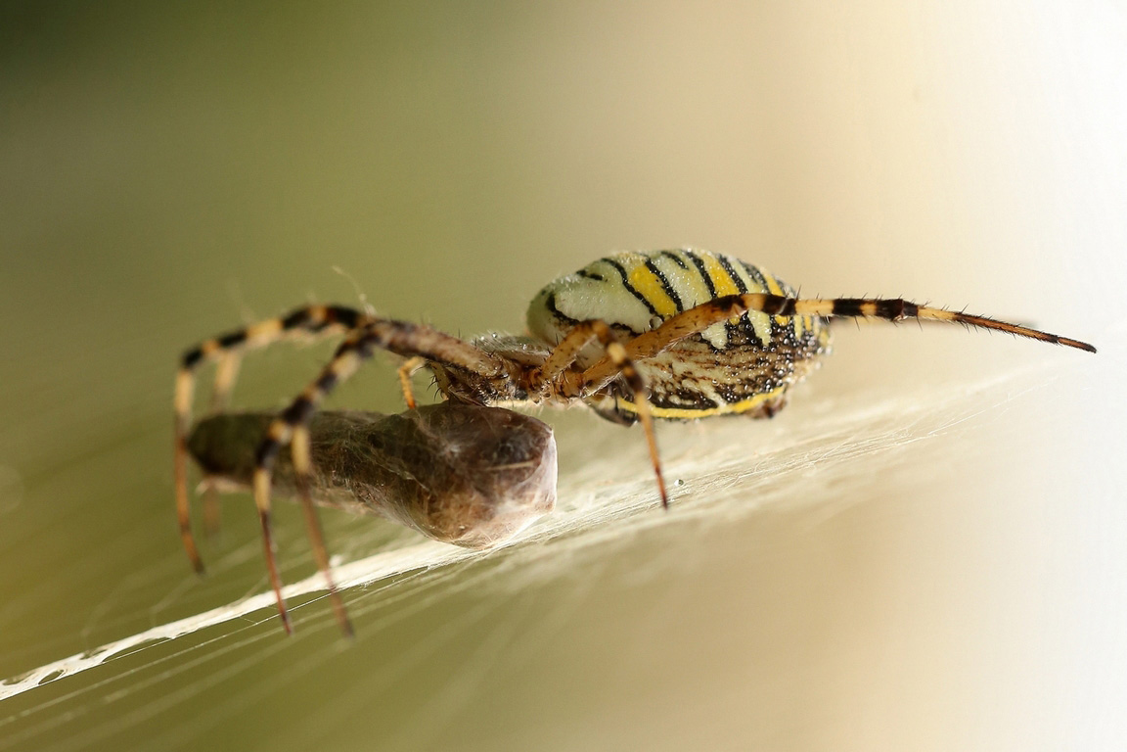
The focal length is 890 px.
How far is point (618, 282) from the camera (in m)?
0.035
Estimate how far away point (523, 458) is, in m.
0.030
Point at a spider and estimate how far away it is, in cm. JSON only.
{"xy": [565, 356], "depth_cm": 3.4}
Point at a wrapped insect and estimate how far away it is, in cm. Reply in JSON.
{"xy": [405, 467], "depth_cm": 3.0}
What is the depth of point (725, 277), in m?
0.035
